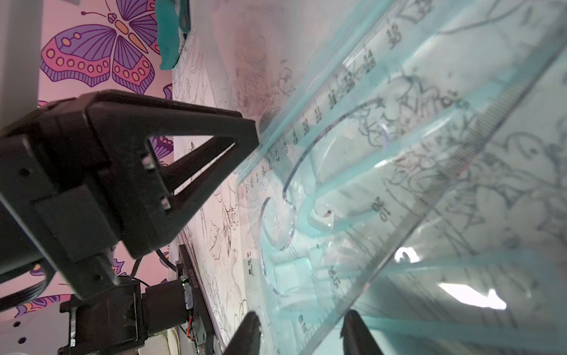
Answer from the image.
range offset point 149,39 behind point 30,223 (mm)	457
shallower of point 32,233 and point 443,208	point 443,208
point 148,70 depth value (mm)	566
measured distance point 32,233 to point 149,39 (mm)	571
